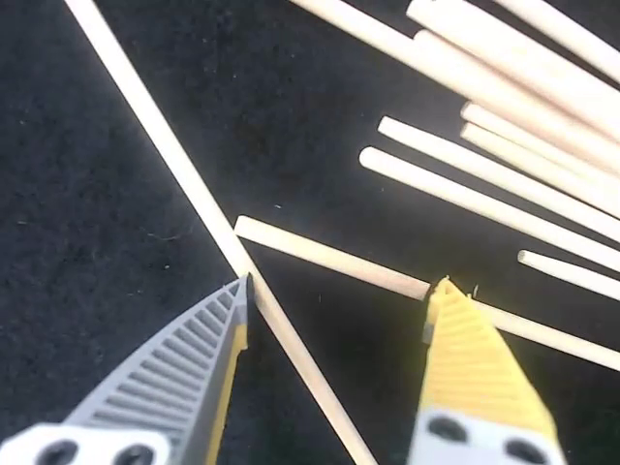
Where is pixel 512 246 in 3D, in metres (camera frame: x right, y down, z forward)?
(0.061, 0.004, 0.131)

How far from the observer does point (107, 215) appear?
0.122m

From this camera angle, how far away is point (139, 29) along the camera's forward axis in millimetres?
115

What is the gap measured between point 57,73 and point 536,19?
130 mm

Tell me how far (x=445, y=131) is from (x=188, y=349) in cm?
9.0

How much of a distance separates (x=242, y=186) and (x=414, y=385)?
0.080 metres

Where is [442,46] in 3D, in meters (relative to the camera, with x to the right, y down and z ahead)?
(0.036, -0.051, 0.120)

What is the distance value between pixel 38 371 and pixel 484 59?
154 mm

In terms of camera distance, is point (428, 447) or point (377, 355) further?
point (377, 355)

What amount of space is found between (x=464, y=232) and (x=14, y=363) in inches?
5.38

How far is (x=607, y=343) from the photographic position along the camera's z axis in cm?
13.8

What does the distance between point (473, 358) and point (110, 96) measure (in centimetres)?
11.1

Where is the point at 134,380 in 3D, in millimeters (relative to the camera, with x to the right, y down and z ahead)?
(-35, 29, 86)

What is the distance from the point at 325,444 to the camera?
137 millimetres

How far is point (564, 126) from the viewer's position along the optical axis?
12.4 cm

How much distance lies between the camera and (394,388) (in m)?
0.136

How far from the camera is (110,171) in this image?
0.120m

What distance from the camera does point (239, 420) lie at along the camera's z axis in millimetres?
134

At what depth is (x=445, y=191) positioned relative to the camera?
0.127m

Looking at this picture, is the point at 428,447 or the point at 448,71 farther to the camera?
the point at 448,71
